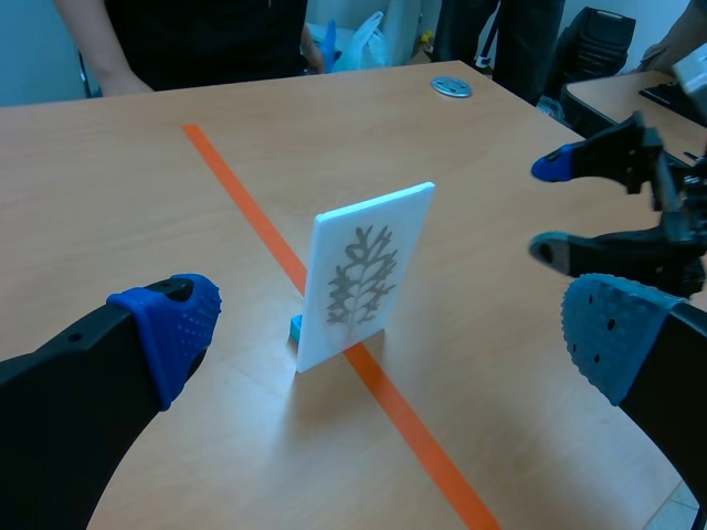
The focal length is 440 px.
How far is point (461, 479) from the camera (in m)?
0.300
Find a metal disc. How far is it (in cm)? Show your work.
Location: (453, 87)
Edges: (431, 80), (471, 93)
Size in the image = √((471 - 431)² + (93 - 80)²) = 42 px
Physical size ≈ 7.2 cm
Depth = focal length × physical size / size in the image = 440 × 7.2 / 42 = 75.4 cm
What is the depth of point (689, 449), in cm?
7.9
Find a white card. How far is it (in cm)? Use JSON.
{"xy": [365, 242], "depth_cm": 27.0}
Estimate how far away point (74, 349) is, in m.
0.070
